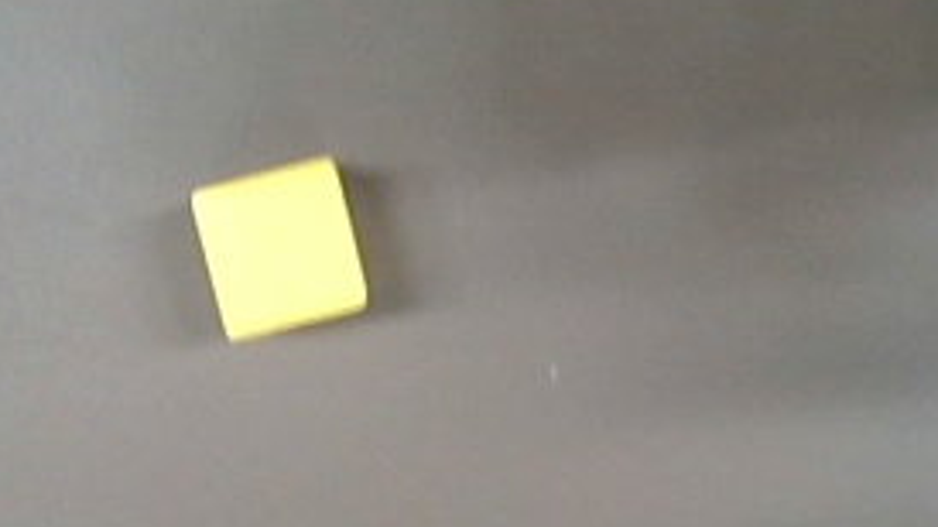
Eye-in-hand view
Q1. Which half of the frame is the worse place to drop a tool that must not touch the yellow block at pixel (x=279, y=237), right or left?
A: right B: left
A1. B

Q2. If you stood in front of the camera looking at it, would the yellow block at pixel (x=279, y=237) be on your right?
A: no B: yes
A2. B

